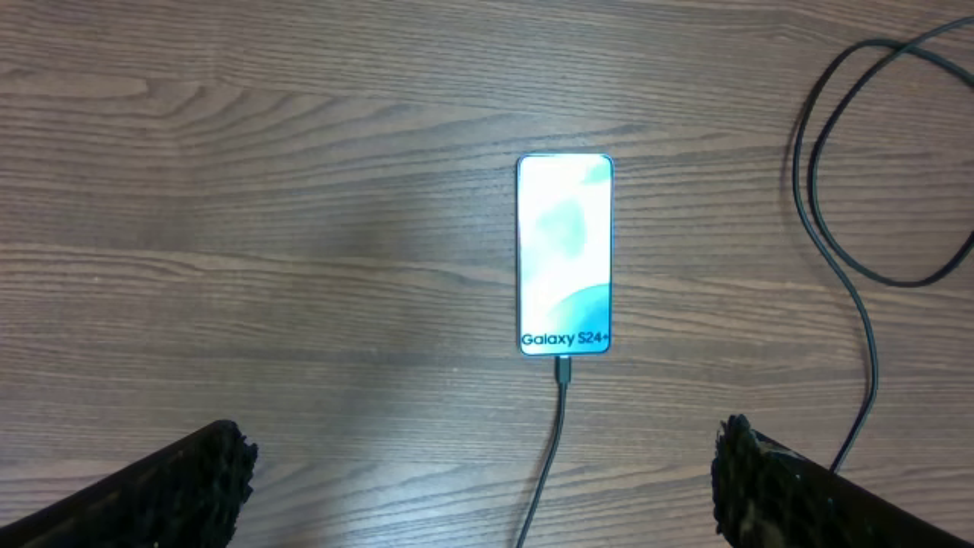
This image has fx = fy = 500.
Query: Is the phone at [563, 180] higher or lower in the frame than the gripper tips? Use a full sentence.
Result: In the frame, the phone at [563, 180] appears higher than the gripper tips.
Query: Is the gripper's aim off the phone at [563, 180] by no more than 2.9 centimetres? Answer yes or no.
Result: no
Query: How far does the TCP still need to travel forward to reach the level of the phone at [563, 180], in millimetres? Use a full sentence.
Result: Measured along the approach axis, the fingertips are short of the phone at [563, 180] by 307 millimetres.
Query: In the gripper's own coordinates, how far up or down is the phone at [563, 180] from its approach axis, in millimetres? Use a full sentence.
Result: The TCP, moving up or down in the gripper frame to center on the phone at [563, 180], needs to go 31 millimetres down.
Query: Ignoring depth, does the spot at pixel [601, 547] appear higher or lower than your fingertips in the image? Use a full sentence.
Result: The spot at pixel [601, 547] is lower in the image.
